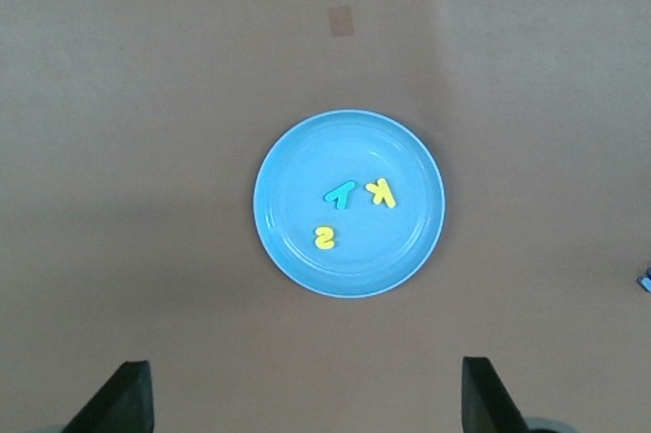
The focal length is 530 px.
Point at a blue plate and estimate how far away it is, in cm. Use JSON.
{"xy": [348, 188], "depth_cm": 55.6}
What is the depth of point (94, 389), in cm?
59.7
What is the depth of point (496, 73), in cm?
54.8
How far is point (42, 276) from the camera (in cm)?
58.2
